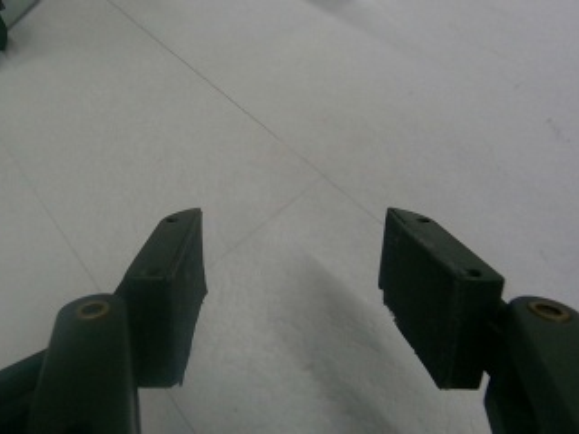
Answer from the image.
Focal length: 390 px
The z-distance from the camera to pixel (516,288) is 13.8 cm.
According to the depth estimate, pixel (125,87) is 18.7 cm from the camera.
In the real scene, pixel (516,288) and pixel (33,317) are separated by 16.8 cm, point to point.
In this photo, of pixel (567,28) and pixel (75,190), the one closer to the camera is pixel (75,190).
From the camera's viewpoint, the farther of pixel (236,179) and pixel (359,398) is pixel (236,179).
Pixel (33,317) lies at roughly 13.3 cm from the camera.
